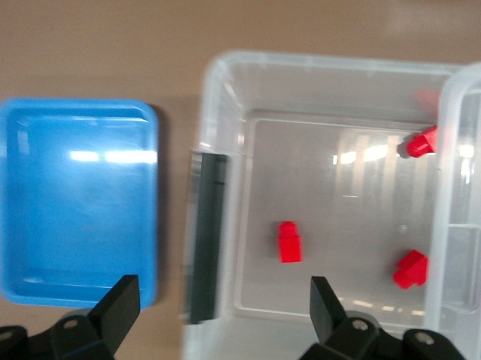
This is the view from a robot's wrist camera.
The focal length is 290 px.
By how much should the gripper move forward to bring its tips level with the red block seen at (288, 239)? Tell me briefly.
25.3 cm.
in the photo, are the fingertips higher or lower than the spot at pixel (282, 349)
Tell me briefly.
The fingertips are higher in the photo.
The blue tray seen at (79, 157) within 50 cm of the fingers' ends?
yes
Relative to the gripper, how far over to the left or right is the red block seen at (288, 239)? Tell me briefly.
7.5 cm to the right.
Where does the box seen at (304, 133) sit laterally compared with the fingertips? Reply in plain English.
Roughly 10.4 cm to the right for the box seen at (304, 133).
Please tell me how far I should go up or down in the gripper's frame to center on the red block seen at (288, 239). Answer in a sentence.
The gripper's vertical error to the red block seen at (288, 239), expressed in its own frame, is 4.1 cm down.
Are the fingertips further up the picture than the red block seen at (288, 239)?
No.
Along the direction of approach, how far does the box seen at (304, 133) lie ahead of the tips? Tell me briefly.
Still 29.1 cm.
